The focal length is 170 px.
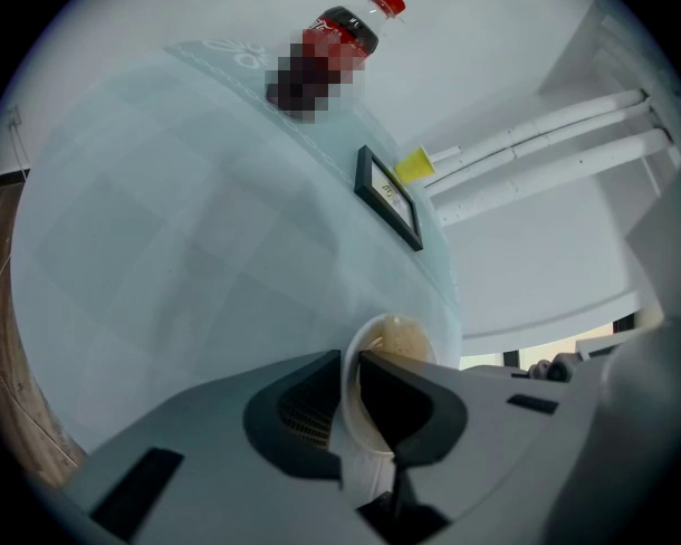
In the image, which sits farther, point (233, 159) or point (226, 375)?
point (233, 159)

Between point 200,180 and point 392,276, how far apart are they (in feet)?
0.623

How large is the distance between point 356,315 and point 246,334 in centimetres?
8.2

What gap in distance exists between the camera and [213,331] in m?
0.065

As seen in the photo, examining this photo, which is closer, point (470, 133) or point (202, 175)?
point (202, 175)

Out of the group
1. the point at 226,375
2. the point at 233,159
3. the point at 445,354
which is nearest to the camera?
the point at 226,375

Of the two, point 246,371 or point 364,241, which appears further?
point 364,241

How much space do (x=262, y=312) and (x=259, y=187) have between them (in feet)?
0.265

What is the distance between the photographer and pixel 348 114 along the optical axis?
0.262 metres

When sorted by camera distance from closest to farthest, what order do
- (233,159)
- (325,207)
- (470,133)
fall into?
(233,159) < (325,207) < (470,133)

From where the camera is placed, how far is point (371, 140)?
290mm

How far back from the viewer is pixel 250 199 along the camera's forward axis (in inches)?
3.68

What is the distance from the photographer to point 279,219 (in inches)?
4.15

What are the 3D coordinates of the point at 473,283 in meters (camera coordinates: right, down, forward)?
(0.613, 0.050, 0.657)

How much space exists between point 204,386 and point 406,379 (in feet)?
0.313

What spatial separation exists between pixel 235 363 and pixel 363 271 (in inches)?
4.69

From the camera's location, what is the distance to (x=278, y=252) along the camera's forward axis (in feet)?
0.325

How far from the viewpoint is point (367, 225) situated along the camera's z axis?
181 mm

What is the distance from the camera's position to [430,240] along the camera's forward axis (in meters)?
0.365

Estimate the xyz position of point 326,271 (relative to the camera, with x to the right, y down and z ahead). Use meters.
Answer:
(-0.010, 0.000, 0.122)

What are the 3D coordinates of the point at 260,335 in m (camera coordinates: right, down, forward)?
(-0.041, 0.032, 0.079)

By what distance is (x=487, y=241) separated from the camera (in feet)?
1.947

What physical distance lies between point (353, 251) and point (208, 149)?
135mm
